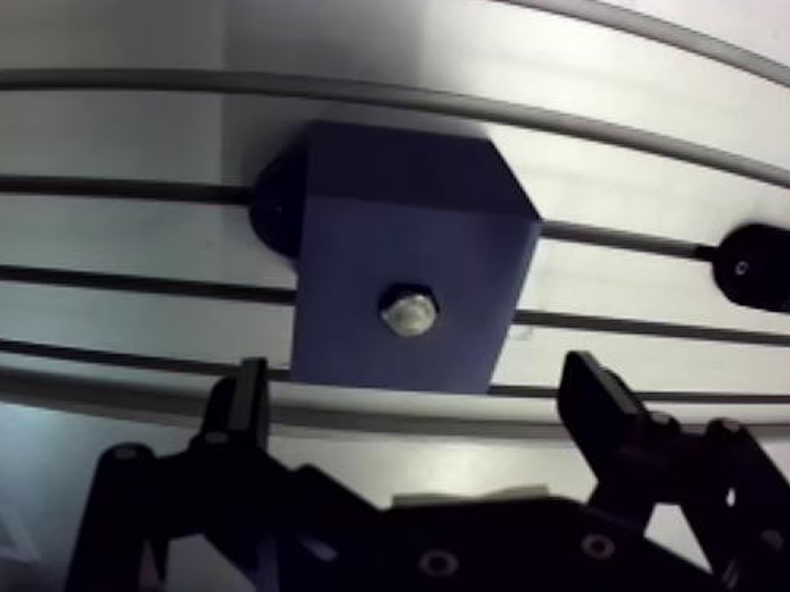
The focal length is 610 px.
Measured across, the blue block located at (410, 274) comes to 7.3cm.
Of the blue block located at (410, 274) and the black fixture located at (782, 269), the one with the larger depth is the black fixture.
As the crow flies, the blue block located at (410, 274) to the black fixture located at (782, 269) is 21.7cm.
